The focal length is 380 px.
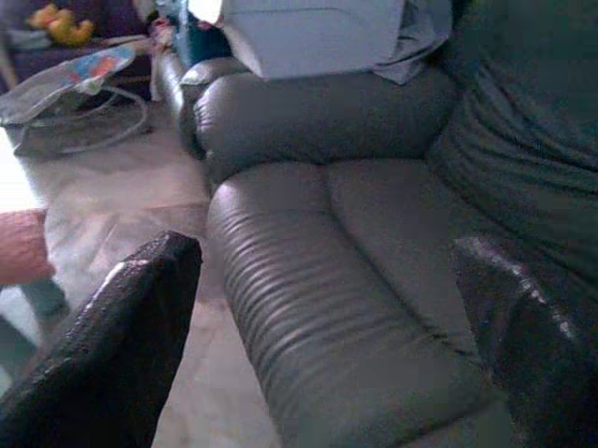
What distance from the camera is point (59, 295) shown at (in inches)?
39.86

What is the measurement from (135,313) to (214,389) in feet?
2.893

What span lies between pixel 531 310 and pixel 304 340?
1.366 feet

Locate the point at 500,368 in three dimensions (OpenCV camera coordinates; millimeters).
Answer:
(43, 32, 81)

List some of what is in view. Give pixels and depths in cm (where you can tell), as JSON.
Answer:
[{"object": "seat cushion", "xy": [374, 243], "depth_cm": 61.4}, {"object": "baby bouncer", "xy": [76, 93]}]

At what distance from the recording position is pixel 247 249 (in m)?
0.601

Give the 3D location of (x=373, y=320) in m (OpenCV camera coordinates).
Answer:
(0.093, 0.128, 0.477)

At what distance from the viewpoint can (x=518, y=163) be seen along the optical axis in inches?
25.17

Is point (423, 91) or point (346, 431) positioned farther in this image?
point (423, 91)

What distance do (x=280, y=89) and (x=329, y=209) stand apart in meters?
0.285

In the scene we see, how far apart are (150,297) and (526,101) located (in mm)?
724

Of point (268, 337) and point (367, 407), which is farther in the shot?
point (268, 337)

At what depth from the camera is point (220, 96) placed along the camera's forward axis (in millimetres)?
774

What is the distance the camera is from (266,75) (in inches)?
30.88

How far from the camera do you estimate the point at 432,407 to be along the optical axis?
384mm

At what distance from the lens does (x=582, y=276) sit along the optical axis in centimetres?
56.1

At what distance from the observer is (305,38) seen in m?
0.769

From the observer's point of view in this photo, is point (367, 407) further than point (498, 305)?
Yes
